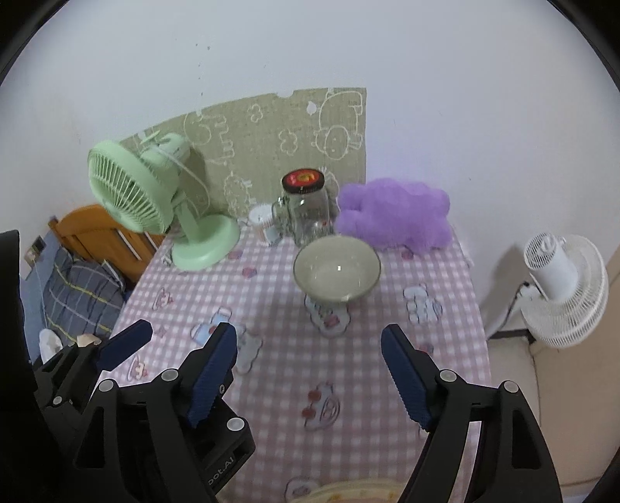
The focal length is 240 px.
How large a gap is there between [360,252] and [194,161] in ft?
1.359

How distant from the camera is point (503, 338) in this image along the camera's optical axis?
2.961 ft

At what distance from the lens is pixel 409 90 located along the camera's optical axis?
0.973ft

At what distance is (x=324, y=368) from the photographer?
31.2cm

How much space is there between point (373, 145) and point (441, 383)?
1.395 feet

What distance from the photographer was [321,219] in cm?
41.2

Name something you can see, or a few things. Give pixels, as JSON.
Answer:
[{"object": "table", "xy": [441, 362]}]

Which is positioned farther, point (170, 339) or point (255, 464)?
point (170, 339)

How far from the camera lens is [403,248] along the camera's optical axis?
1.440 feet

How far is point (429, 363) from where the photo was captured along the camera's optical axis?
0.260 feet

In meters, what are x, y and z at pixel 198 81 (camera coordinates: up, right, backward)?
(0.351, -0.208, -0.317)

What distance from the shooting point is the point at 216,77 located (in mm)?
314

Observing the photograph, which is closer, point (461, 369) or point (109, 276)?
point (461, 369)

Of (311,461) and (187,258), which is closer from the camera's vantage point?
(311,461)

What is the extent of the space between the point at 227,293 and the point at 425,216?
0.385 m

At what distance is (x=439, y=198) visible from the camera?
38.6cm

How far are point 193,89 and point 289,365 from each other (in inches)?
20.66

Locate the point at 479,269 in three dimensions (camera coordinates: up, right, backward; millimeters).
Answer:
(-14, 509, -574)
